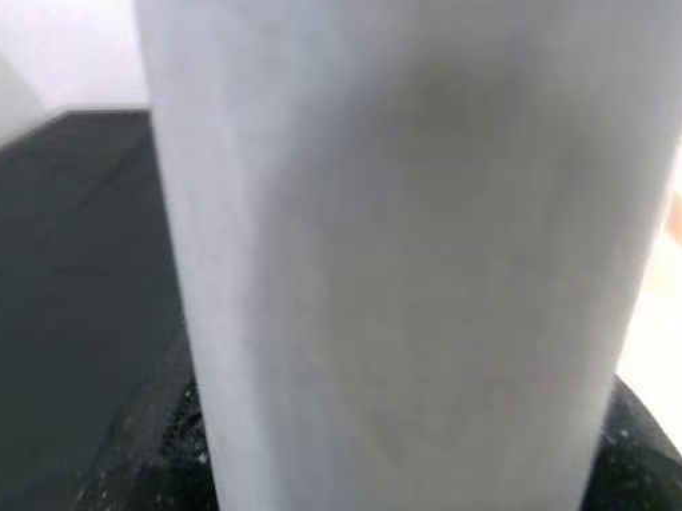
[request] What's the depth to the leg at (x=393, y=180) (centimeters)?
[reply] Approximately 4.4 centimeters.
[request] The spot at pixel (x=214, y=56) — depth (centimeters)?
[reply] Approximately 4.4 centimeters.
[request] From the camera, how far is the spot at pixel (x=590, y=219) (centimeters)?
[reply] Approximately 4.8 centimeters.
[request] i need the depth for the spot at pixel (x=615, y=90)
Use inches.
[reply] Approximately 1.7 inches.
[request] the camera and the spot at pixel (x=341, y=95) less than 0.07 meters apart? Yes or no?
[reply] Yes.
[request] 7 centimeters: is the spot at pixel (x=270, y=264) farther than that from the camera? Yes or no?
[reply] No.
